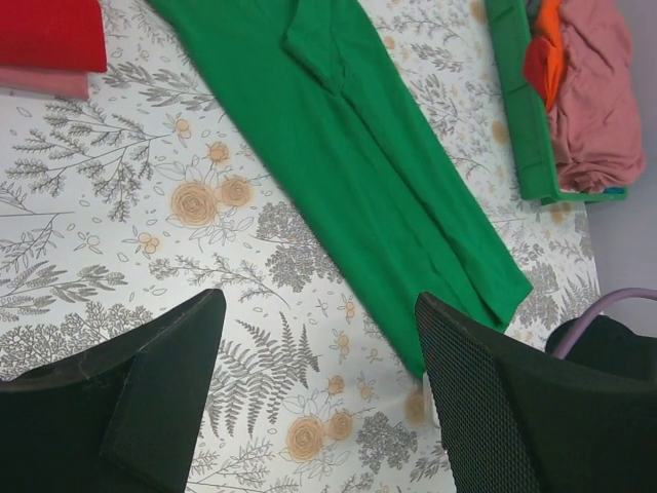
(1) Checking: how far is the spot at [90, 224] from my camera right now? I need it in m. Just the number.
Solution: 0.305
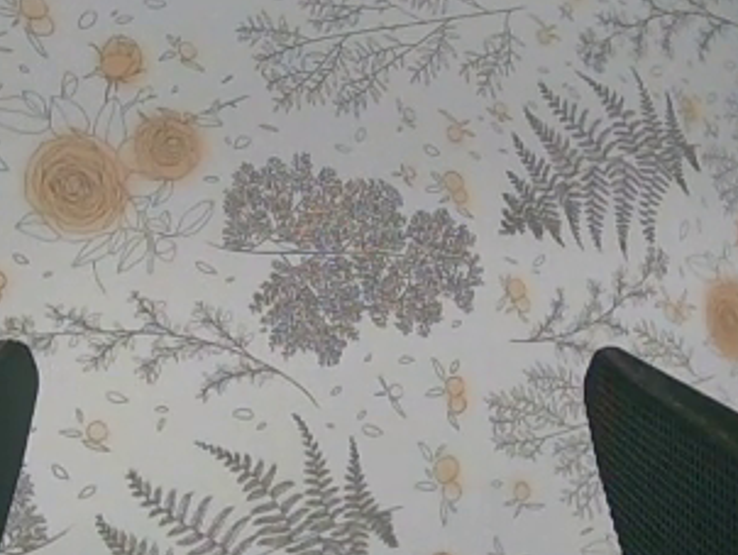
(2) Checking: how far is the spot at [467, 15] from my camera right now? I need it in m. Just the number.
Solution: 0.478
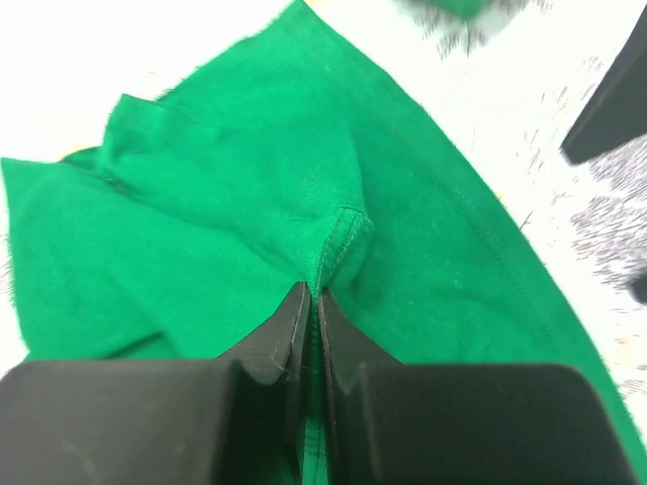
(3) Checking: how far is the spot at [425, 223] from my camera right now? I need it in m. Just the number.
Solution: 0.237
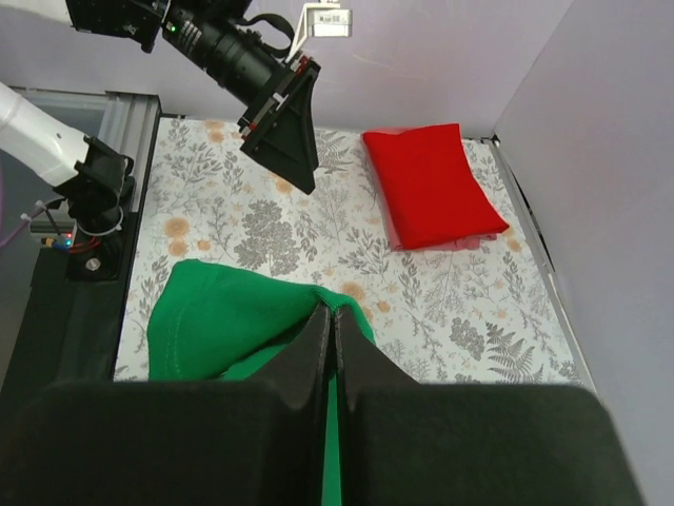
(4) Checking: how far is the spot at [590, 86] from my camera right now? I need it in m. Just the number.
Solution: 0.709
